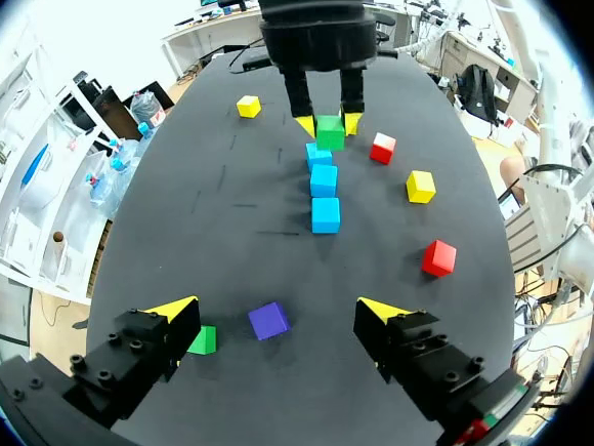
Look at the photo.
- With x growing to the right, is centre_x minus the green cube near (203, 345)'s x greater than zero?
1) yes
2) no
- 1
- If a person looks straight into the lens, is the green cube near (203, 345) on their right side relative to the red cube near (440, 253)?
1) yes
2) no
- 1
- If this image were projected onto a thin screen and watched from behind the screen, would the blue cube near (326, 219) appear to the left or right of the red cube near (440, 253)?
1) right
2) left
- 1
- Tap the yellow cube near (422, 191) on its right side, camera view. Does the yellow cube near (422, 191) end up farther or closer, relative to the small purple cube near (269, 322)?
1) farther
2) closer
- 2
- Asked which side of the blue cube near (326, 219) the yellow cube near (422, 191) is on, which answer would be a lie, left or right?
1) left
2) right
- 1
